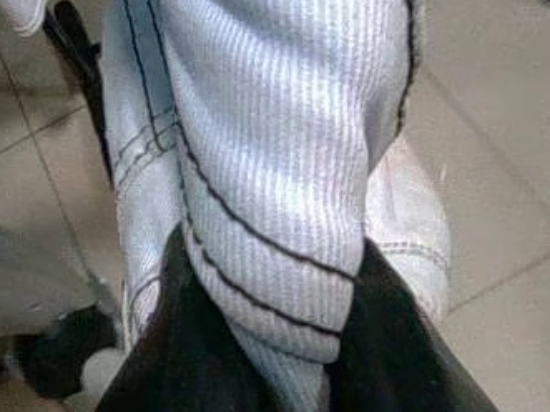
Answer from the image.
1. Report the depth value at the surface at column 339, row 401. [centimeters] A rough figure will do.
6 centimeters
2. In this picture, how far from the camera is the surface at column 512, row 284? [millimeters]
853 millimeters
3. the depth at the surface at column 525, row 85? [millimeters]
955 millimeters
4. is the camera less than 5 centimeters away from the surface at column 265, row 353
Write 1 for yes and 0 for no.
0
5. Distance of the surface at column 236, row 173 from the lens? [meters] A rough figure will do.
0.06 meters
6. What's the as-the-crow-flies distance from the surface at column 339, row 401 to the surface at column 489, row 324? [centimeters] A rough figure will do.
82 centimeters
